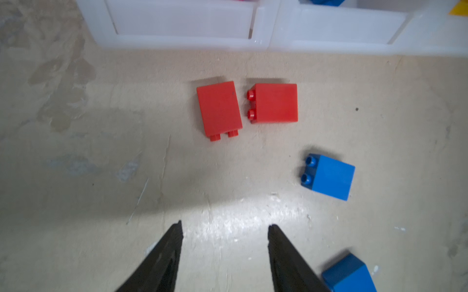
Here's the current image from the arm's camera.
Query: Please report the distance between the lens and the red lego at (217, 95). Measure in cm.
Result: about 14 cm
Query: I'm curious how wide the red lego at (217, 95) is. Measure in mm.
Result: about 31 mm
